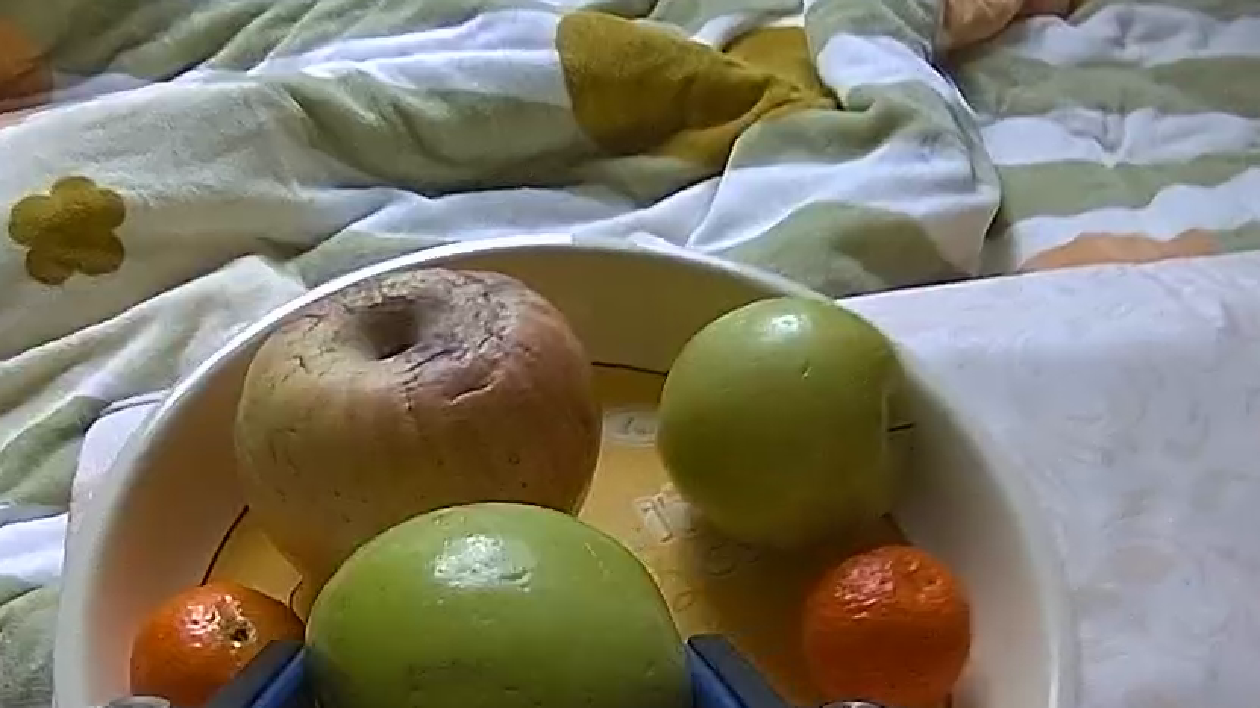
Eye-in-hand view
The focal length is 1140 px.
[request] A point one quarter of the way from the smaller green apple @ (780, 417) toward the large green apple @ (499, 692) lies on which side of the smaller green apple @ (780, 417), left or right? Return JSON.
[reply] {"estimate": "left"}
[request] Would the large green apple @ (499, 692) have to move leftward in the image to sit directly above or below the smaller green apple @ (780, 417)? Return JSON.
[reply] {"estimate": "no"}
